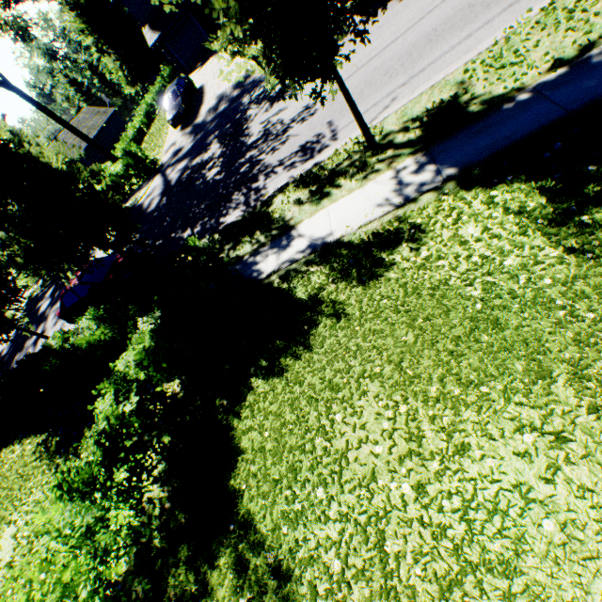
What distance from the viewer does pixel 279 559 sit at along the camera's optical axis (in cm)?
327

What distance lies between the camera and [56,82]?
7644 centimetres

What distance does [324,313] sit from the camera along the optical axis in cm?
521

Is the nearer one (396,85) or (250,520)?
(250,520)

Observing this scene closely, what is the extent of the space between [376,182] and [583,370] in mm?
4791

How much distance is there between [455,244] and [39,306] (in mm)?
29190

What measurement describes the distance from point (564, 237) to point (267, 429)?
4.55 m

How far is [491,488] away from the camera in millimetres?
2666

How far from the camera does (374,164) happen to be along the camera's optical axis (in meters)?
6.58

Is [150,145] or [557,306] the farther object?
[150,145]

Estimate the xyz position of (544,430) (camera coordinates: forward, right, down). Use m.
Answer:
(2.63, 2.13, 1.13)

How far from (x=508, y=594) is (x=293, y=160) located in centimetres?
979

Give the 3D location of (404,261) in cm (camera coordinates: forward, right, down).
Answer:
(484, 167, -63)

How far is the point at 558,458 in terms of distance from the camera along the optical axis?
2.54 m

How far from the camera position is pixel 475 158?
5039 millimetres

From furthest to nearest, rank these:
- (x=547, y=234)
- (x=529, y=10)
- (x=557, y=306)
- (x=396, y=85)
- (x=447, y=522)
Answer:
(x=396, y=85), (x=529, y=10), (x=547, y=234), (x=557, y=306), (x=447, y=522)

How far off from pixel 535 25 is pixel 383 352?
695 centimetres

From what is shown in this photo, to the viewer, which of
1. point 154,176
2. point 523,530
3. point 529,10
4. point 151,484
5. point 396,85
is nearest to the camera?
point 523,530

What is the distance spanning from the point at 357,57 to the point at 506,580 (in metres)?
12.9

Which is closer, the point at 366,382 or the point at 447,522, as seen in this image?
the point at 447,522

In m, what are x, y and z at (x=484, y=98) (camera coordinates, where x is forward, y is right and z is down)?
(5.57, 3.40, -3.75)

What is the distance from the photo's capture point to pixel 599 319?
2918 millimetres

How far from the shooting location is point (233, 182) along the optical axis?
11359 mm
